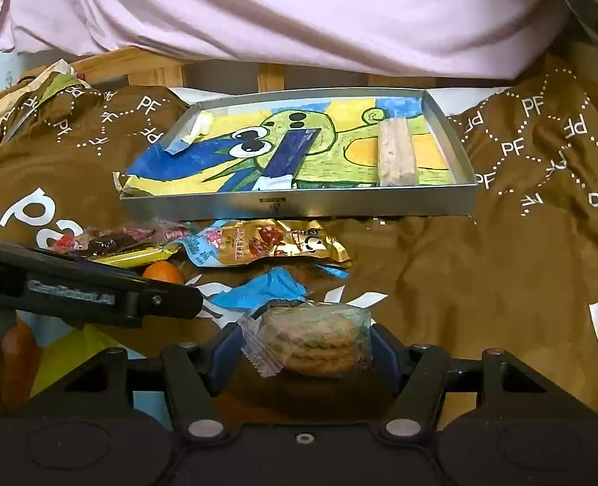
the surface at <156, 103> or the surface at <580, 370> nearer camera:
the surface at <580, 370>
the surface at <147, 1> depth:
17.1 in
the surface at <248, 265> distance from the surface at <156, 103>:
14.0 in
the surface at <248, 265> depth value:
10.5 in
